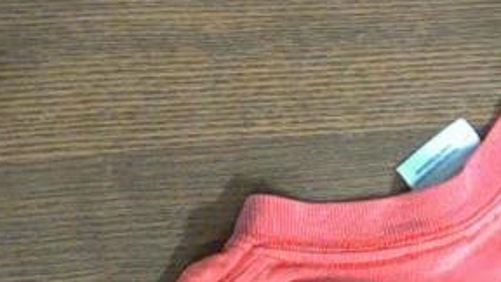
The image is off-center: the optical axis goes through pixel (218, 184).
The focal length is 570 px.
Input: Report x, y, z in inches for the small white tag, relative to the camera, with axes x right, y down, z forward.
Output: (3.3, -0.3, 8.5)
